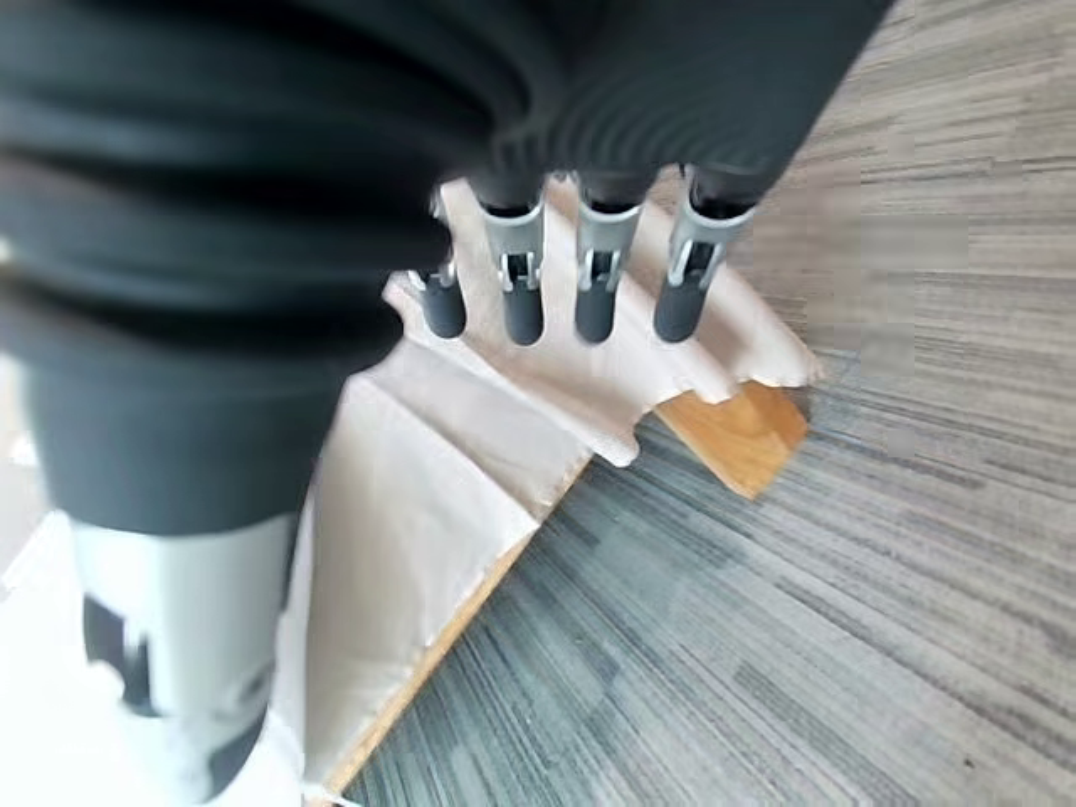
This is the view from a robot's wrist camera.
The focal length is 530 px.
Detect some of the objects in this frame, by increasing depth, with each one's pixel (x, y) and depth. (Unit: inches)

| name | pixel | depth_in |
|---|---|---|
| white cloth | [441, 458] | 19.0 |
| wooden board | [745, 439] | 25.0 |

